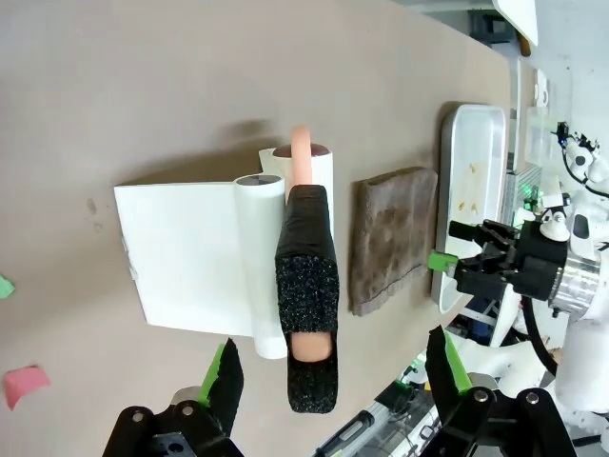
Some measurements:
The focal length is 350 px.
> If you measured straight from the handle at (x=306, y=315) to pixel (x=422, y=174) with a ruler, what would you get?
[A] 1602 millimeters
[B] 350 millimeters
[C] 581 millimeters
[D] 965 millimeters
[B]
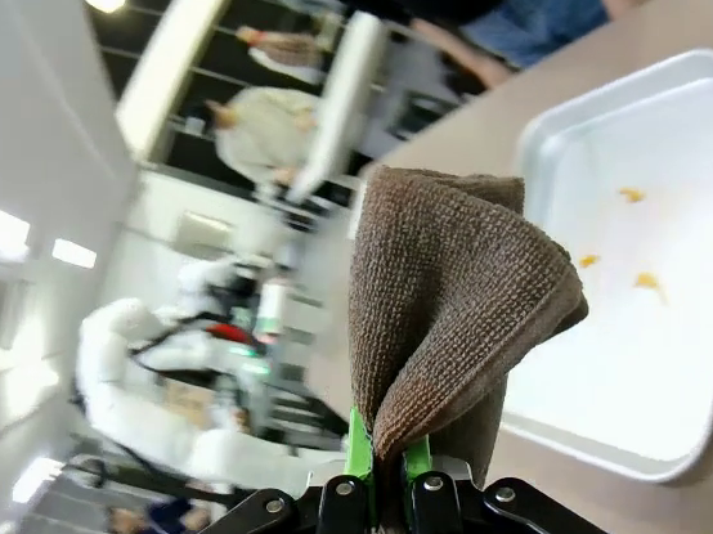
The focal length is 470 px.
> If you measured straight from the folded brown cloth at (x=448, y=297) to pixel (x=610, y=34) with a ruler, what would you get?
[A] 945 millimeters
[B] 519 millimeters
[B]
